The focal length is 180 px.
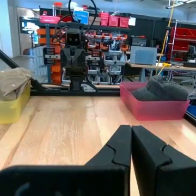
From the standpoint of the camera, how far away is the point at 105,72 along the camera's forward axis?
97.16 inches

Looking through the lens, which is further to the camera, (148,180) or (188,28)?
(188,28)

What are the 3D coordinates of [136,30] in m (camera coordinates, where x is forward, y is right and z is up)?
(4.558, 1.017, 1.786)

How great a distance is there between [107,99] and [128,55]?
197.9cm

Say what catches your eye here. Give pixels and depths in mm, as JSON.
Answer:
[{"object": "tan hat", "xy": [9, 82], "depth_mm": 527}, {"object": "tray", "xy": [156, 109], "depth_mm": 540}]

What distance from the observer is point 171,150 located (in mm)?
67

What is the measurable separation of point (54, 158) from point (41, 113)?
241 millimetres

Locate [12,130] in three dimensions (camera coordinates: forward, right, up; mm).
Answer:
(472, -220, -85)

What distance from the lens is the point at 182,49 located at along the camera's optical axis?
4219 mm

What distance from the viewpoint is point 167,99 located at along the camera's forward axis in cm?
56.2

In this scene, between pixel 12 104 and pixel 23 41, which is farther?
pixel 23 41

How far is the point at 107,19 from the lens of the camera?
7.457 ft

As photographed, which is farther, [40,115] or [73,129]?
[40,115]

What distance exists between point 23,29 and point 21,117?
5259mm

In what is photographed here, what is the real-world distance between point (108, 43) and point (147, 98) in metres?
1.890

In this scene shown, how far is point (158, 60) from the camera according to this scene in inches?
111.08

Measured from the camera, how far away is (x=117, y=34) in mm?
2275

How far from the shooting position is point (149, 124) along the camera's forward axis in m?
0.534
